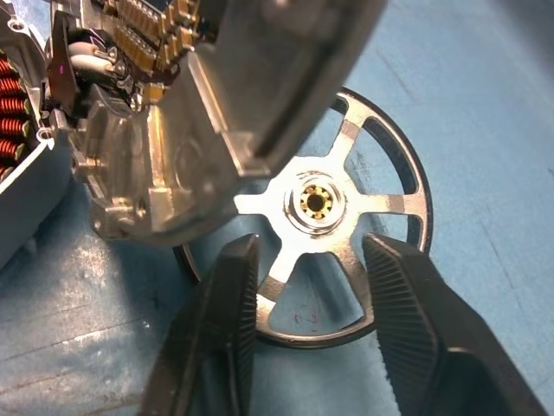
Relative to the camera, the surface at [449, 114] is deeper than the surface at [397, 393] by 0.147 metres.
Between the surface at [74, 362] and the spoked rotor near [346, 186], the distance is 0.095 metres.
The spoked rotor near [346, 186] has a depth from the camera of 0.113 metres.
The distance between the lens and the surface at [87, 320] is 0.097 metres.
Seen from the camera, the surface at [313, 123] lies at a depth of 0.037 metres.
Measured point to point, the surface at [87, 320] and the surface at [424, 257] are 0.093 metres apart.
